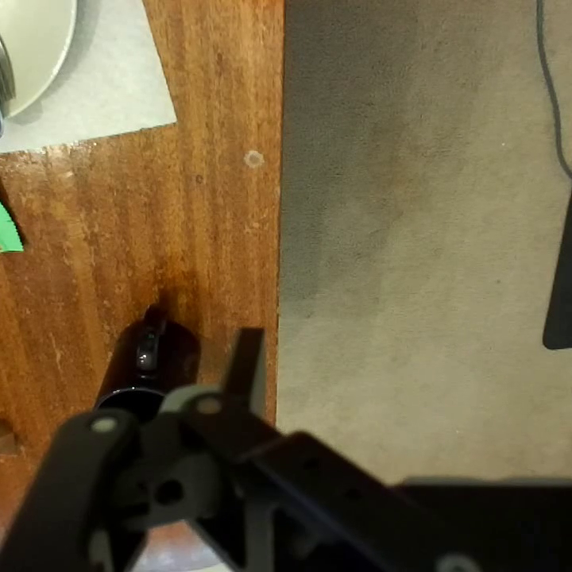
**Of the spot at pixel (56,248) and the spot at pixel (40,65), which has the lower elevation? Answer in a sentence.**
The spot at pixel (56,248) is lower.

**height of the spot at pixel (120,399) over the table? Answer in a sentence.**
It's 101 millimeters up.

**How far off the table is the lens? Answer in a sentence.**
The camera is at 451 millimeters.

